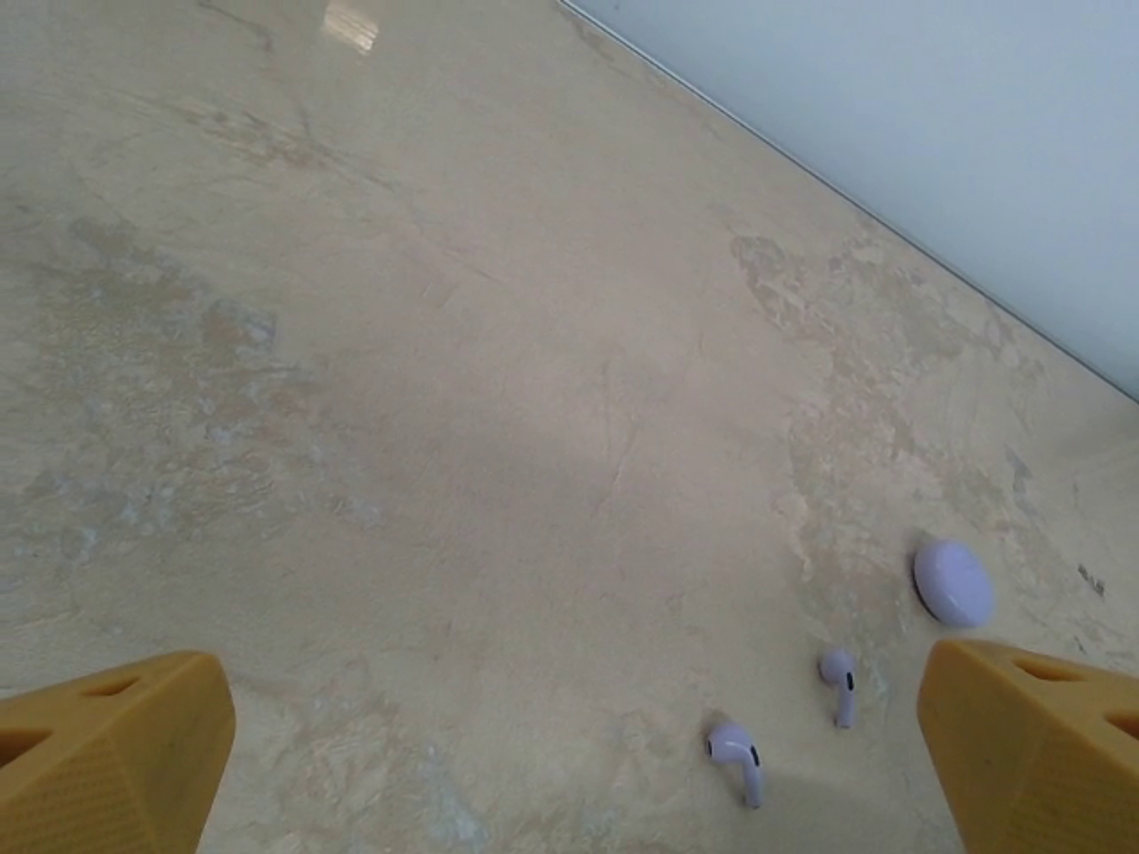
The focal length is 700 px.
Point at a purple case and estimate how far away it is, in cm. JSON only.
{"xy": [954, 582], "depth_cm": 37.4}
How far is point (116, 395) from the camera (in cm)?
21.7
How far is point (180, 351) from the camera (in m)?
0.234
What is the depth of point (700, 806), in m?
0.257
